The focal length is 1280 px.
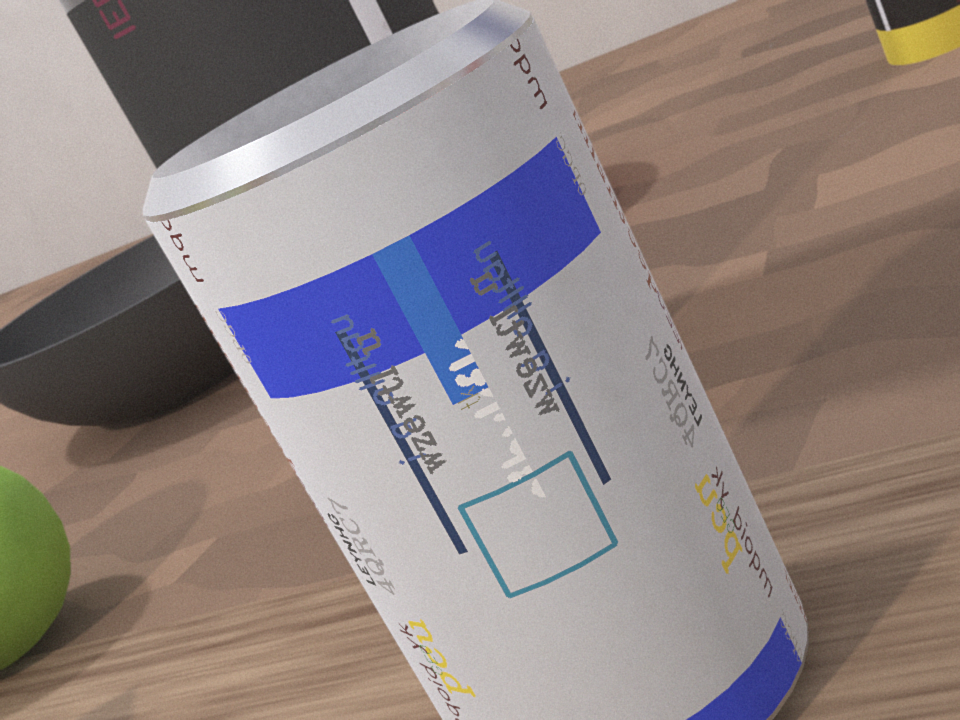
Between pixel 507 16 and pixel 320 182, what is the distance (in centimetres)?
3.9

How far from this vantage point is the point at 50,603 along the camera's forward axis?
37.6cm

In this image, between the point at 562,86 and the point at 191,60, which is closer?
the point at 562,86

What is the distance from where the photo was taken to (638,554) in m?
0.190

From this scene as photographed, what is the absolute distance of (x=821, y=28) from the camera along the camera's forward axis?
0.633 metres

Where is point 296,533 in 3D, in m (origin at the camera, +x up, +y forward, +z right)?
(-0.051, 0.375, -0.054)

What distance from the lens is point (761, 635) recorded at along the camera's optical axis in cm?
20.5

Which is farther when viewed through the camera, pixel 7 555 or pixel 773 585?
pixel 7 555

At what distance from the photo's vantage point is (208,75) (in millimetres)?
309

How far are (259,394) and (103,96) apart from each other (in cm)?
92.1

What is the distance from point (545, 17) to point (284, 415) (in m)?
0.715

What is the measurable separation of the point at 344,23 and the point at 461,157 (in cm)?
15.4

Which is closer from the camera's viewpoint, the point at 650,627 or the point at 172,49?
the point at 650,627

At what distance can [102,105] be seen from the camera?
104.9cm

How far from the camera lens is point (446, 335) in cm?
17.4

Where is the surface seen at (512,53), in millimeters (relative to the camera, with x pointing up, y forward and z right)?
(42, 177, 4)

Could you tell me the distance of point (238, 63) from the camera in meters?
0.307
